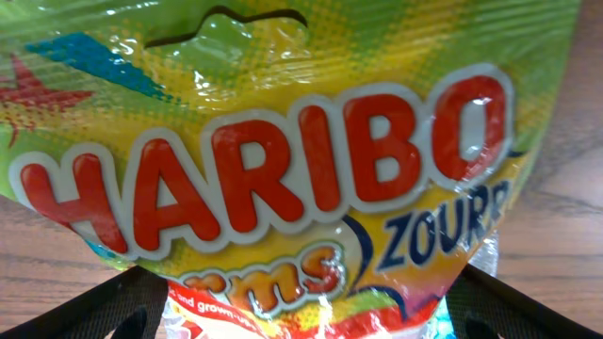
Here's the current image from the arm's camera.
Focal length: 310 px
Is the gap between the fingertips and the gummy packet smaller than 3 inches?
Yep.
